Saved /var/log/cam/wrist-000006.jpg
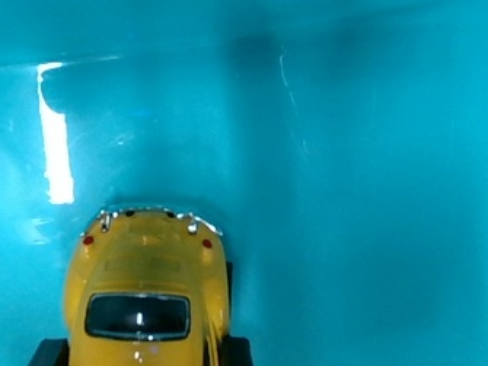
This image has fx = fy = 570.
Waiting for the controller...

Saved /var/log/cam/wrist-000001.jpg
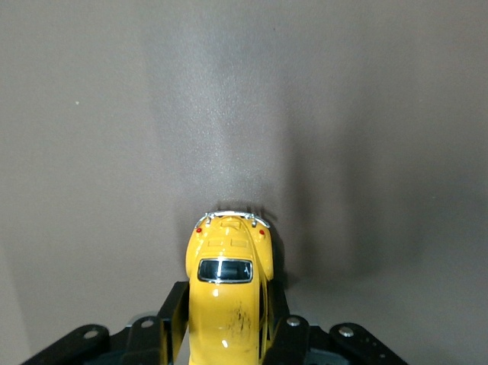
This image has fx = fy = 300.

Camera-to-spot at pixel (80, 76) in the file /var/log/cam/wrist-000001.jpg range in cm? about 16.3 cm
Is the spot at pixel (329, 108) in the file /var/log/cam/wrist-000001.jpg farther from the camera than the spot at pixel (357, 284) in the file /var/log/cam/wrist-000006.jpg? no
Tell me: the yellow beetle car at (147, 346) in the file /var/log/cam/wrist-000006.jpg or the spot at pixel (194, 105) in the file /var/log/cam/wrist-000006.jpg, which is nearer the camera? the yellow beetle car at (147, 346) in the file /var/log/cam/wrist-000006.jpg
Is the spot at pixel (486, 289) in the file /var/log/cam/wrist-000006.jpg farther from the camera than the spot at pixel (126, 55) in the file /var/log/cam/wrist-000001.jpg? yes
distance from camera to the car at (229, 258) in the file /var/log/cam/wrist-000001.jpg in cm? about 13.9 cm
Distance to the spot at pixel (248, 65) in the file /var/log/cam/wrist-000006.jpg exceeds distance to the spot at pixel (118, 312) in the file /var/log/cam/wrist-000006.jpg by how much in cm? about 2.8 cm
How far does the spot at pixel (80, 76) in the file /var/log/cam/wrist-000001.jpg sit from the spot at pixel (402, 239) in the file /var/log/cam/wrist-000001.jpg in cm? about 19.7 cm
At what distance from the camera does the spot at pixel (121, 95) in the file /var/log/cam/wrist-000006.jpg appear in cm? about 16.2 cm
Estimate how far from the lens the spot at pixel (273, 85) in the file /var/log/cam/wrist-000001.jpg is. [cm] about 15.1 cm
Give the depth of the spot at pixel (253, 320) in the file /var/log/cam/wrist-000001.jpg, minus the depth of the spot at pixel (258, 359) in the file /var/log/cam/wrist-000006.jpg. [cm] -4.8 cm
